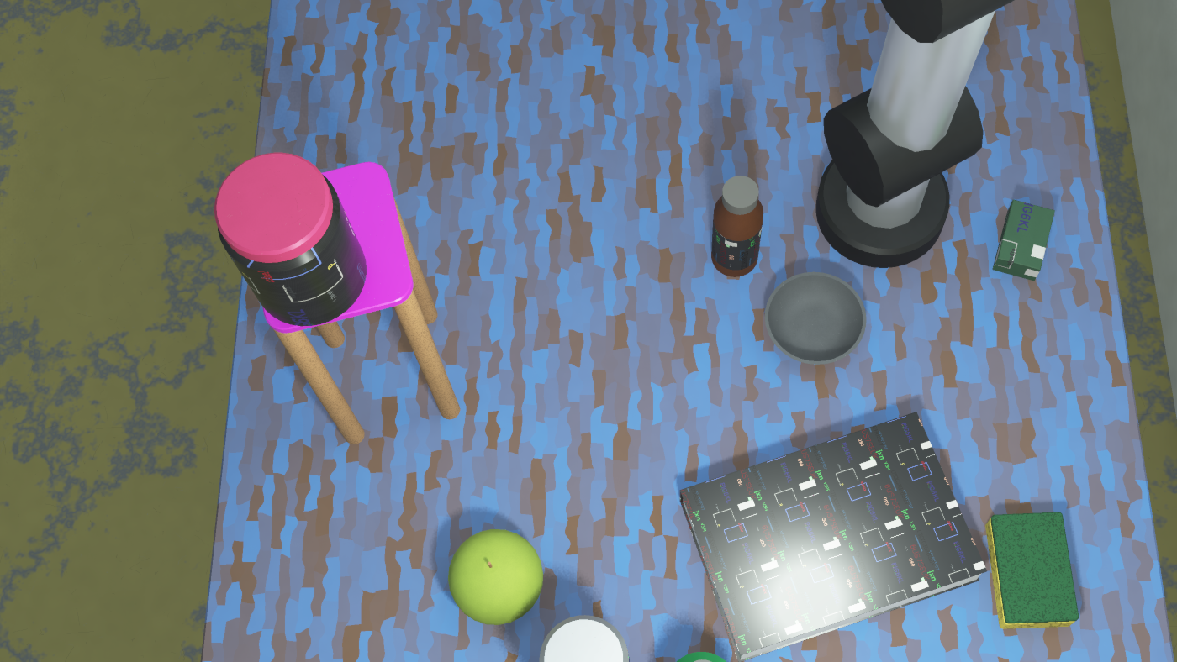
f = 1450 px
greater camera distance (the jar at pixel x=290, y=239, the book at pixel x=830, y=536) = book
the surface at x=753, y=549 distance from lens (cm) = 118.0
depth reading for the sponge at pixel x=1031, y=570 (cm) = 116.6
the surface at x=1050, y=617 camera range (cm) = 115.1
distance from the book at pixel x=830, y=536 to the surface at x=1011, y=595 (cm) = 15.0
camera-to-bottle at pixel x=736, y=228 distance (cm) = 122.7
closest to lens, the surface at x=456, y=386 or the surface at x=567, y=621 = surface at x=567, y=621
d(the bottle at pixel x=736, y=228, the sponge at pixel x=1031, y=570) (cm) = 36.7
